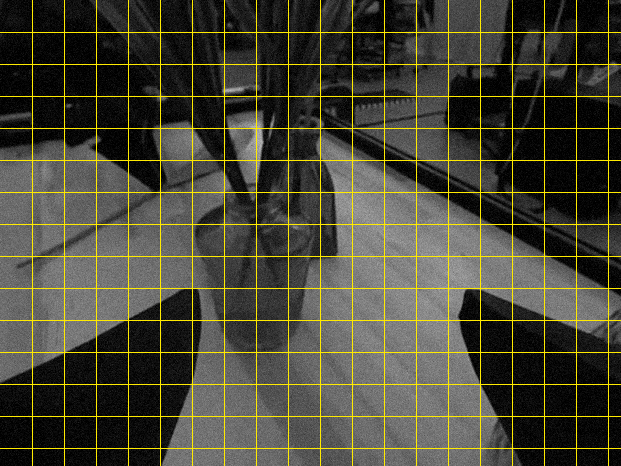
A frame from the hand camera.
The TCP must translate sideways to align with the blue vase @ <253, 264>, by 1.4 inches left.
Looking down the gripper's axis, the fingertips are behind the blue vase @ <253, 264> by 4.7 inches.
